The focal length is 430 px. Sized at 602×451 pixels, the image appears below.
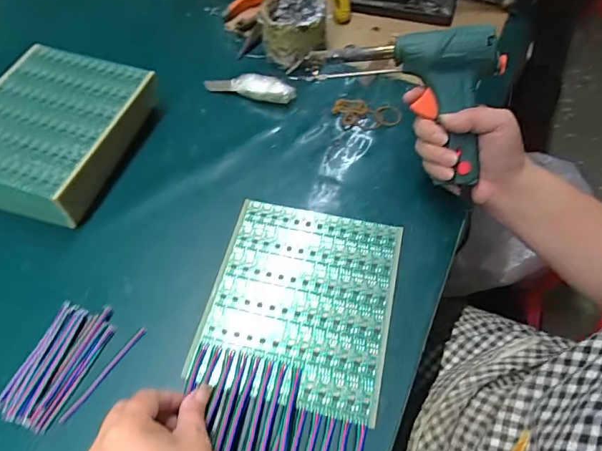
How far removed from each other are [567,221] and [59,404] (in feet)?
1.58

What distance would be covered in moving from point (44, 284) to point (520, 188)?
0.47 metres

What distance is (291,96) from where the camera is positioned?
0.54 meters

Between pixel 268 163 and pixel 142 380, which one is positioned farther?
pixel 268 163

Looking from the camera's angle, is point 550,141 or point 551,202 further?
point 550,141

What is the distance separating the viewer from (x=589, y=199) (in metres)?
0.41

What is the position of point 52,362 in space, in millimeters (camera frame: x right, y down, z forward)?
(-218, 120, 361)

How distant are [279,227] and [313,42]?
274 mm

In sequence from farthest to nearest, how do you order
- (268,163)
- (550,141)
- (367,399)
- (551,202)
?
(550,141) → (268,163) → (551,202) → (367,399)

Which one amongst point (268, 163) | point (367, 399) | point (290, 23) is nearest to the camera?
point (367, 399)

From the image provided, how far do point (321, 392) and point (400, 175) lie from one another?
0.825ft

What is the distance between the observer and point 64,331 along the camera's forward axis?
1.235ft

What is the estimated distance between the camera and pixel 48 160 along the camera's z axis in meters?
0.43

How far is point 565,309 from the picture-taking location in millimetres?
1178

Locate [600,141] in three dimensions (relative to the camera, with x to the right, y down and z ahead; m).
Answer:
(1.080, -0.300, 1.639)

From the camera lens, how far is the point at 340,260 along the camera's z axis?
16.64 inches

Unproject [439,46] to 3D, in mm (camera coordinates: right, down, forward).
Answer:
(128, -167, 420)

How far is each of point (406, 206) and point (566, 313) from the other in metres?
0.96

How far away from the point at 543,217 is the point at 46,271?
0.48m

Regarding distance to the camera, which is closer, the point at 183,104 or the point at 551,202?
the point at 551,202

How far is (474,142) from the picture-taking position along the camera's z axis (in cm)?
42.5

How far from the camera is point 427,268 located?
16.75 inches

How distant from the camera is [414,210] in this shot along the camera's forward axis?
46.2cm
